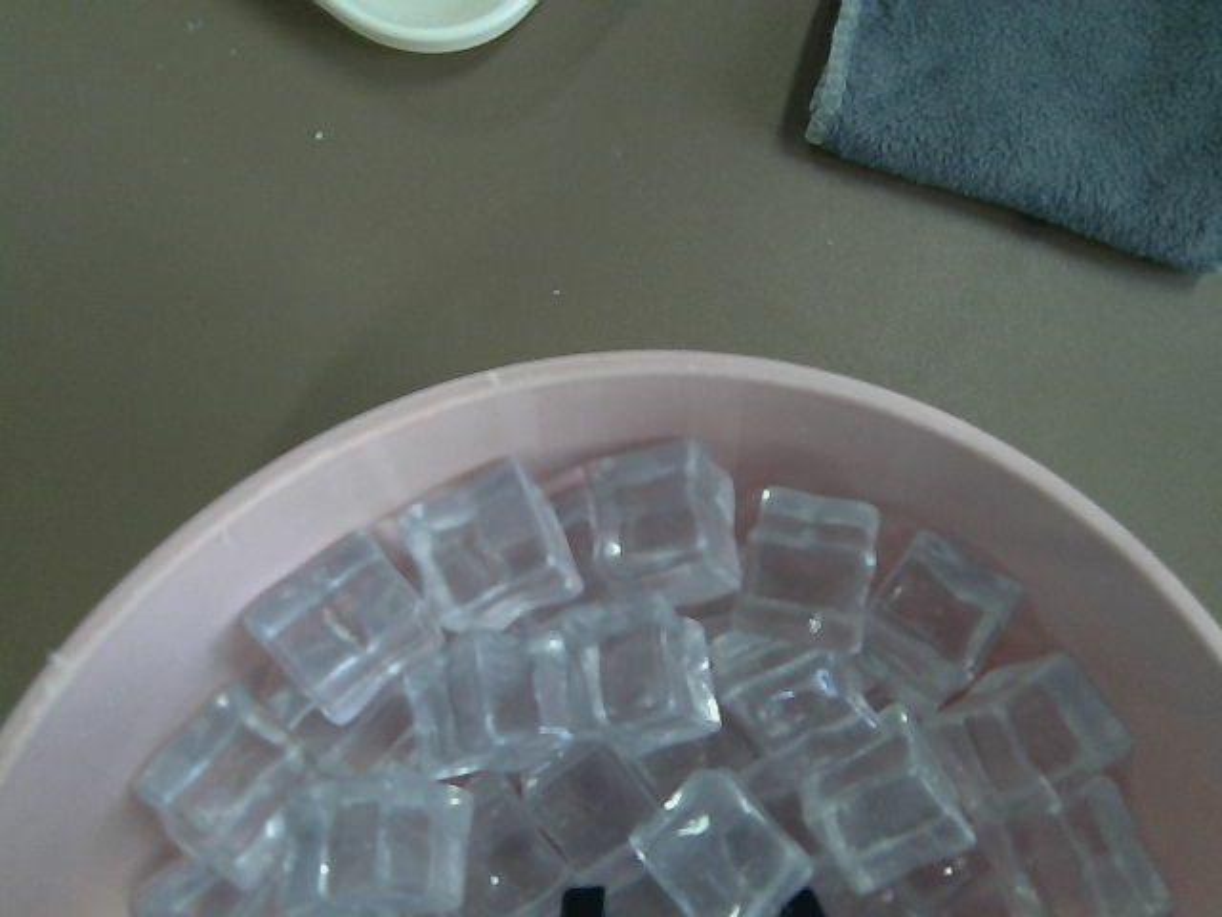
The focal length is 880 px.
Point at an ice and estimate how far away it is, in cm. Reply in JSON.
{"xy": [661, 520], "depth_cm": 15.3}
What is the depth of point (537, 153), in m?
0.238
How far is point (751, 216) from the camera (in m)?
0.240
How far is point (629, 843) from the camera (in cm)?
16.2
